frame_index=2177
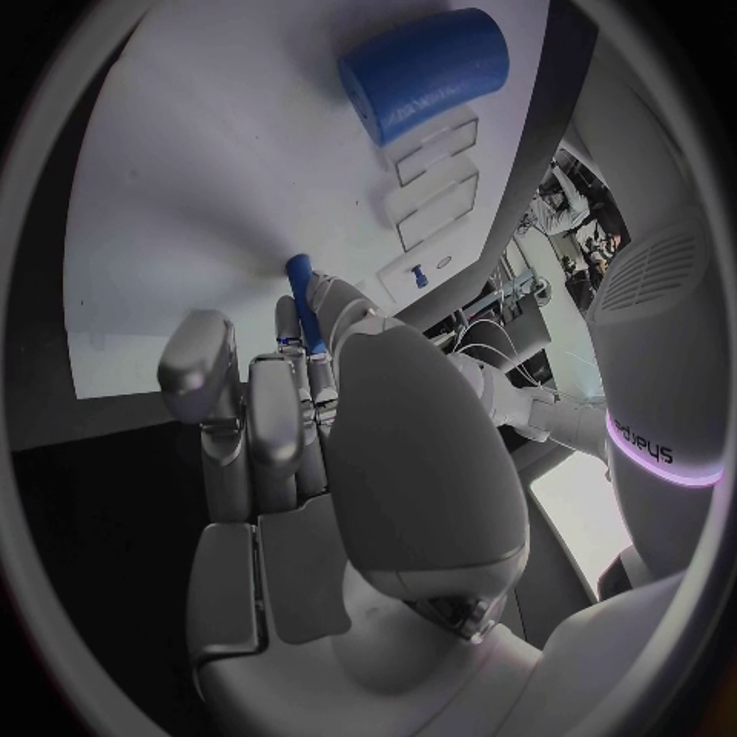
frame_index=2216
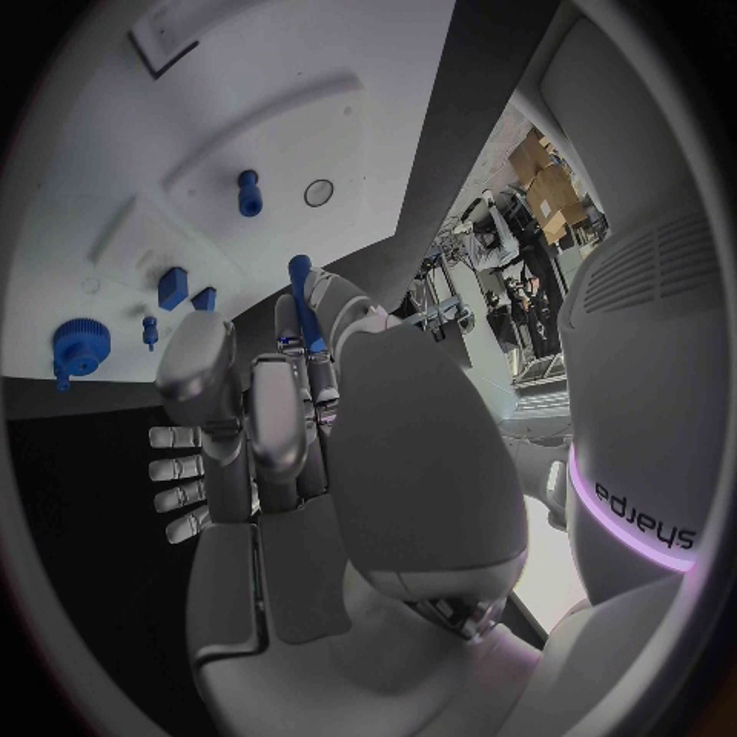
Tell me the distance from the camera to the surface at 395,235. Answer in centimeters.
24.7
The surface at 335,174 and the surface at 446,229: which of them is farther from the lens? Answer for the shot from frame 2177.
surface at 446,229
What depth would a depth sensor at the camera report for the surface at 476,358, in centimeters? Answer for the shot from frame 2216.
300.3
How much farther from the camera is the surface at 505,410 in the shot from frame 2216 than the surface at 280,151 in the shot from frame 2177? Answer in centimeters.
295.0
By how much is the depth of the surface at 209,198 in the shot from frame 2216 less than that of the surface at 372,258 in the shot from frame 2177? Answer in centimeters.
9.6
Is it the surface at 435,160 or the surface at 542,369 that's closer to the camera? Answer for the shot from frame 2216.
surface at 435,160
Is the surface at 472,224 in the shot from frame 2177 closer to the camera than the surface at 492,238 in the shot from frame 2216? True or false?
True
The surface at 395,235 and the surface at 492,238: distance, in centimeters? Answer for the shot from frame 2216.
303.1
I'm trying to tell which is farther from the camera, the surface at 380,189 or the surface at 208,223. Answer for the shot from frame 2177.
surface at 380,189
